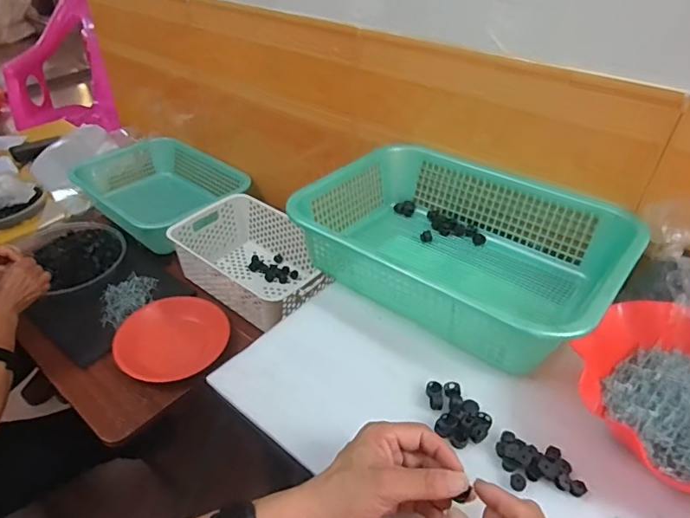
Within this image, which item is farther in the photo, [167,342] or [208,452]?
[208,452]

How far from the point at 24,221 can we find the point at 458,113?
40.30 inches

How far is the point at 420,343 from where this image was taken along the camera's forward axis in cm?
58.7

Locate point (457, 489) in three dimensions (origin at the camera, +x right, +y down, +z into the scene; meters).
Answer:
(0.085, 0.177, 0.389)

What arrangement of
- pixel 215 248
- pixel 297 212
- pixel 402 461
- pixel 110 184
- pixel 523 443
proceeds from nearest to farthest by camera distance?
pixel 402 461
pixel 523 443
pixel 297 212
pixel 215 248
pixel 110 184

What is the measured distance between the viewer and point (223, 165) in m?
1.26

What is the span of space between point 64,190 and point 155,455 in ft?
2.27

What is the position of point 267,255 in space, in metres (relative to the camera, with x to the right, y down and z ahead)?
(-0.170, -0.009, 1.065)

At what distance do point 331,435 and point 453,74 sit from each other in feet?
1.91

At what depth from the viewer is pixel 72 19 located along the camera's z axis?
2.07 metres

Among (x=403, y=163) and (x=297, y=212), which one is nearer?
(x=297, y=212)

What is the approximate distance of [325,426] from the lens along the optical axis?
516 millimetres

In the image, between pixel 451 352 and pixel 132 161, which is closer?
pixel 451 352

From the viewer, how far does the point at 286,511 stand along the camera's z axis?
1.271 feet

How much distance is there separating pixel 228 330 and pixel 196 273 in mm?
169

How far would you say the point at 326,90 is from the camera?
36.48 inches

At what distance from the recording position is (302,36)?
2.865ft

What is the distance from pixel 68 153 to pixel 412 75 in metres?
1.04

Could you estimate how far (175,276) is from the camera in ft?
3.28

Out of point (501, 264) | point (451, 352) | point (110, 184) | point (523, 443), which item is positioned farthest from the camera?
point (110, 184)

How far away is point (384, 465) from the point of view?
391 mm

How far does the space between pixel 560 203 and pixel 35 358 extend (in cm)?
84.5

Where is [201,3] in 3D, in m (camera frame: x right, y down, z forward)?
(-0.309, -0.550, 1.044)
